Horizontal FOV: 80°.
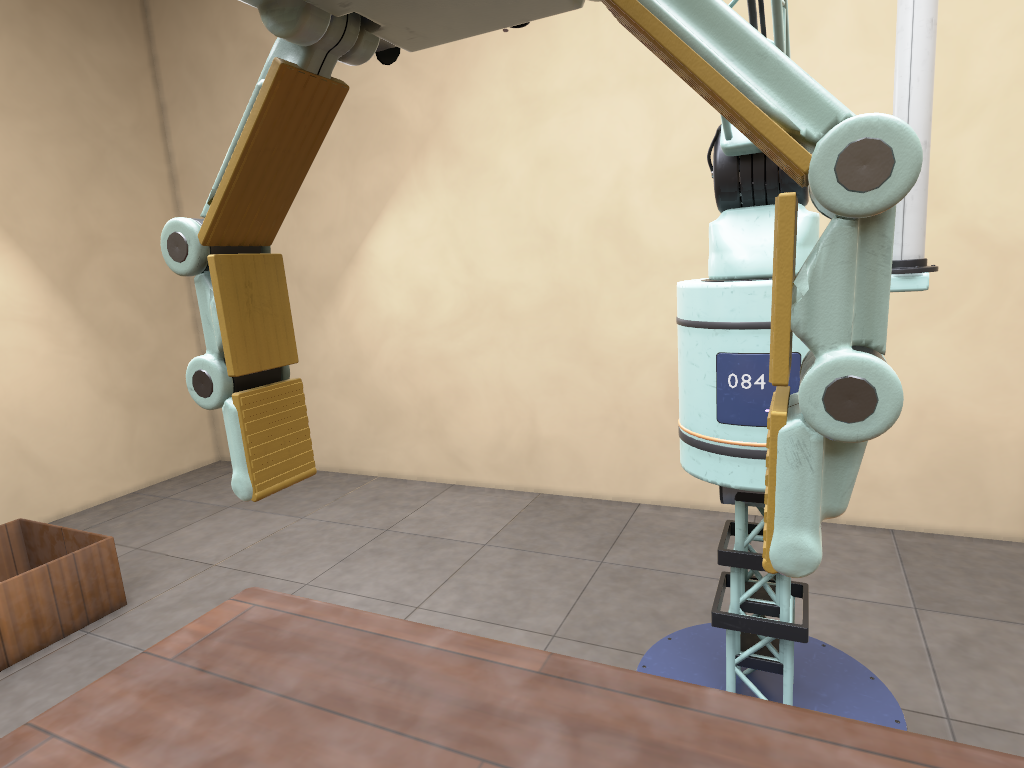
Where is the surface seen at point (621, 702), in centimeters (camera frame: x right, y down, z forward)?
(8.5, 24.8, 47.7)

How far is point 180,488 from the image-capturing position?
353.6cm

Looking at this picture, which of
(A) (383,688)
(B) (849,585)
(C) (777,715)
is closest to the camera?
(C) (777,715)

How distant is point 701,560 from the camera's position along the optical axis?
2278mm

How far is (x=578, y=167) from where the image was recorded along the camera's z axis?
2.661m

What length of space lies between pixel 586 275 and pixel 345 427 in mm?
1682

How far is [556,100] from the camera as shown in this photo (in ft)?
8.673

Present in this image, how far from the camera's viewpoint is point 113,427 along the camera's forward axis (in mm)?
3426

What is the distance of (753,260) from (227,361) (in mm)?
899

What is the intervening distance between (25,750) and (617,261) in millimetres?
2488

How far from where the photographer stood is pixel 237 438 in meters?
0.227

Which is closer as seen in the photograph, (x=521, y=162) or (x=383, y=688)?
(x=383, y=688)

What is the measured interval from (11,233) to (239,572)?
6.772ft

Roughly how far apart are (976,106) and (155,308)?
13.203 ft

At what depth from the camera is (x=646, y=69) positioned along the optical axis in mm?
2466

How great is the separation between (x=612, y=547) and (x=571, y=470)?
23.34 inches

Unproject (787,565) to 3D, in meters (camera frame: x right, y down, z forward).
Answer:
(0.067, 0.044, 0.150)

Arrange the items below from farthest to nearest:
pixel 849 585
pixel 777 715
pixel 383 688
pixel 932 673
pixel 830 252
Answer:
pixel 849 585 → pixel 932 673 → pixel 383 688 → pixel 777 715 → pixel 830 252

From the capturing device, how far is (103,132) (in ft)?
10.989

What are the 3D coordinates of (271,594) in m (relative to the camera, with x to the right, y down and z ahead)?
(-0.267, 0.234, 0.681)

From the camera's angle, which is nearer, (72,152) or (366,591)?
(366,591)

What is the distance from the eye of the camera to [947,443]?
2280 millimetres

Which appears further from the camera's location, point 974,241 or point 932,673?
point 974,241
